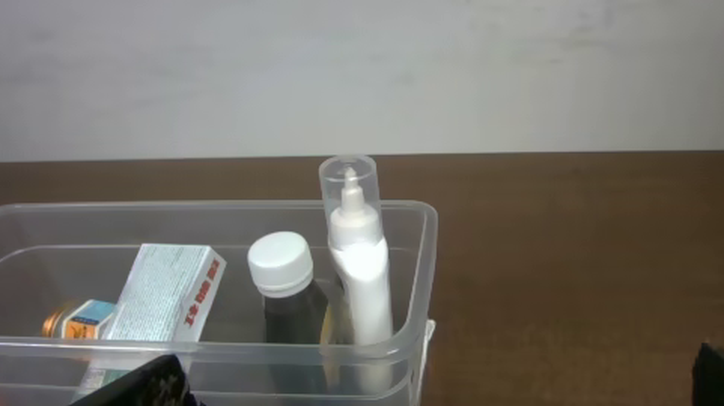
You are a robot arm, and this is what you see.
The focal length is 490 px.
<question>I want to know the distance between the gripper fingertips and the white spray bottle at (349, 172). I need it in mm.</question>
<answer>roughly 176 millimeters</answer>
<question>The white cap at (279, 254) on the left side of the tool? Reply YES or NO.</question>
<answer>YES</answer>
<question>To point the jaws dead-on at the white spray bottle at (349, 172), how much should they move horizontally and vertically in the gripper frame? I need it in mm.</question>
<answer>The gripper should go 38 millimeters left and 22 millimeters down.</answer>
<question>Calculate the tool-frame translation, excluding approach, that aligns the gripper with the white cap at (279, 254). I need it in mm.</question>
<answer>The in-plane displacement from the gripper axis to the white cap at (279, 254) amounts to 71 millimeters left and 53 millimeters down.</answer>
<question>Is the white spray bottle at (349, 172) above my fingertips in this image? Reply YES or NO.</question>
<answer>YES.</answer>
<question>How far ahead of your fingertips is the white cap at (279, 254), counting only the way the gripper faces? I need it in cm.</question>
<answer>Looks like 13.8 centimeters.</answer>
